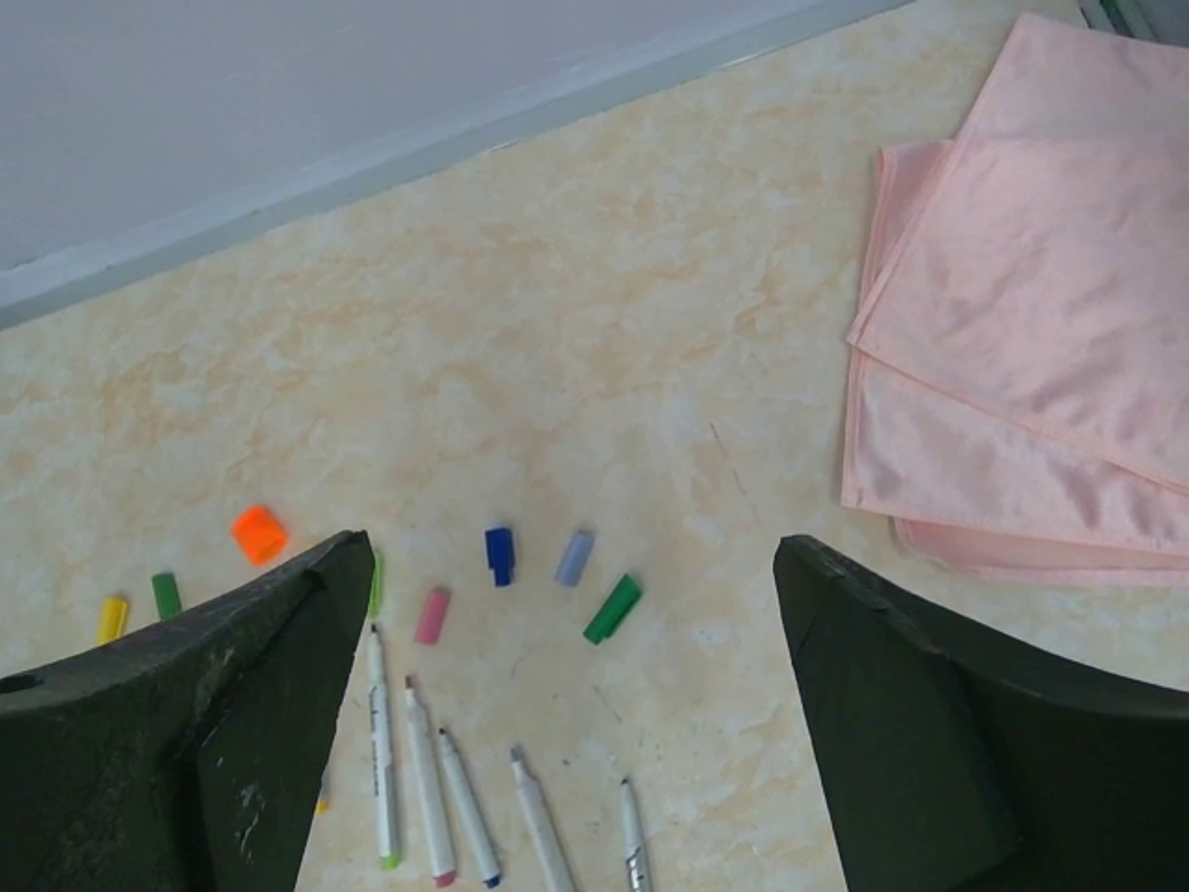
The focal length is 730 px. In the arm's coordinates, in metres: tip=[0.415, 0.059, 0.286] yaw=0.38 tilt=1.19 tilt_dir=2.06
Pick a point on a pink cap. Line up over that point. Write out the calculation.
Pink cap: pixel (433, 614)
Going straight down, the gripper lands at: (702, 630)
Error right in the image ≈ -0.156 m
Error up in the image ≈ 0.011 m
Image right, in the arm's axes = (cos(yaw), sin(yaw)) = (cos(0.38), sin(0.38)) = (0.929, 0.371)
Image up, in the arm's axes = (-sin(yaw), cos(yaw)) = (-0.371, 0.929)
Move = error right × image right + error up × image up = -0.156 × (0.929, 0.371) + 0.011 × (-0.371, 0.929) = (-0.149, -0.048) m
New position = tip + move = (0.415, 0.059) + (-0.149, -0.048) = (0.266, 0.011) m
Distance to move = √((-0.149)² + (-0.048)²) = 0.157 m
Already lined up (within 0.02 m)? 0.157 ≥ 0.02, so no
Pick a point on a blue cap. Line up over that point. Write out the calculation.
Blue cap: pixel (498, 554)
Going straight down, the gripper lands at: (702, 630)
Error right in the image ≈ -0.115 m
Error up in the image ≈ 0.044 m
Image right, in the arm's axes = (cos(yaw), sin(yaw)) = (cos(0.38), sin(0.38)) = (0.929, 0.371)
Image up, in the arm's axes = (-sin(yaw), cos(yaw)) = (-0.371, 0.929)
Move = error right × image right + error up × image up = -0.115 × (0.929, 0.371) + 0.044 × (-0.371, 0.929) = (-0.123, -0.002) m
New position = tip + move = (0.415, 0.059) + (-0.123, -0.002) = (0.292, 0.057) m
Distance to move = √((-0.123)² + (-0.002)²) = 0.123 m
Already lined up (within 0.02 m)? 0.123 ≥ 0.02, so no
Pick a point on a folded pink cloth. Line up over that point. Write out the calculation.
Folded pink cloth: pixel (1041, 333)
Going straight down, the gripper lands at: (702, 630)
Error right in the image ≈ 0.189 m
Error up in the image ≈ 0.152 m
Image right, in the arm's axes = (cos(yaw), sin(yaw)) = (cos(0.38), sin(0.38)) = (0.929, 0.371)
Image up, in the arm's axes = (-sin(yaw), cos(yaw)) = (-0.371, 0.929)
Move = error right × image right + error up × image up = 0.189 × (0.929, 0.371) + 0.152 × (-0.371, 0.929) = (0.119, 0.211) m
New position = tip + move = (0.415, 0.059) + (0.119, 0.211) = (0.534, 0.270) m
Distance to move = √(0.119² + 0.211²) = 0.242 m
Already lined up (within 0.02 m)? 0.242 ≥ 0.02, so no
